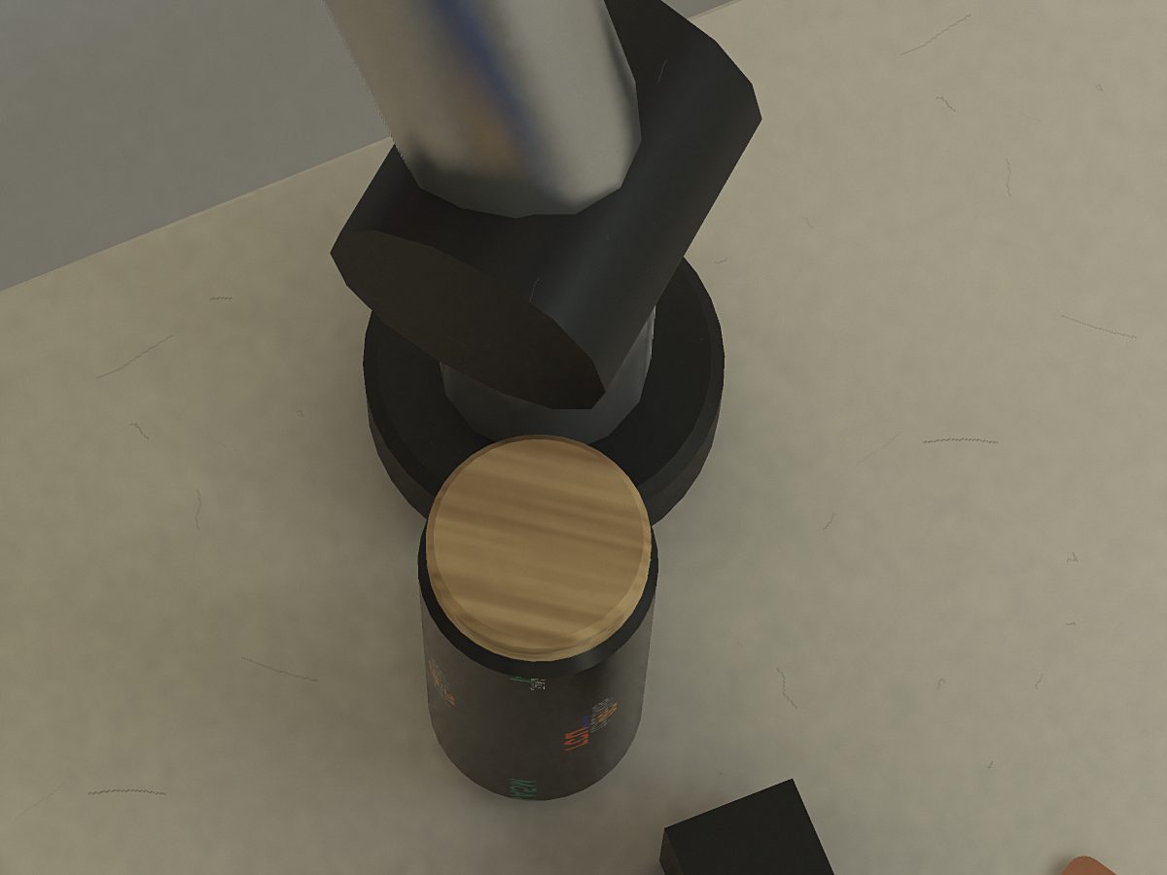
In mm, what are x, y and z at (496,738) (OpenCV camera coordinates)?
(-23, 80, 1002)

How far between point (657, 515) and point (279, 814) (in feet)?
0.451

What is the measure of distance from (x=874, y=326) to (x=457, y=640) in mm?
224

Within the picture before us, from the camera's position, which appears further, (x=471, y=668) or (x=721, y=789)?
(x=721, y=789)

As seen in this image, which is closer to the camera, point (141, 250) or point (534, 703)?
point (534, 703)

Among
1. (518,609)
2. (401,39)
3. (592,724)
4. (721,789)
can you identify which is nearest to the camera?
(401,39)

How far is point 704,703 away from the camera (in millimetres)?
1073

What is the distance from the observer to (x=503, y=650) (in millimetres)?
932

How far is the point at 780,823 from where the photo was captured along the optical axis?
1.023m

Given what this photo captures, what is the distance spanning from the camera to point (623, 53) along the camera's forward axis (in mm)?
917

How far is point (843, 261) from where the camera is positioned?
1121mm

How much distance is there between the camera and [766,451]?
1.100m

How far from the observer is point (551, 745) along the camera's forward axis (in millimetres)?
1002

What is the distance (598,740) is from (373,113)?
0.495m

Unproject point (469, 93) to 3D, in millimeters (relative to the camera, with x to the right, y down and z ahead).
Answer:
(-26, -79, 865)

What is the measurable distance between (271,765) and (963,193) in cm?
26.9

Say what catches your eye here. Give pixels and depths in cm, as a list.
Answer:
- jar (537,615): 92.6 cm

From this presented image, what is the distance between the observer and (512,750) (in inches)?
39.68
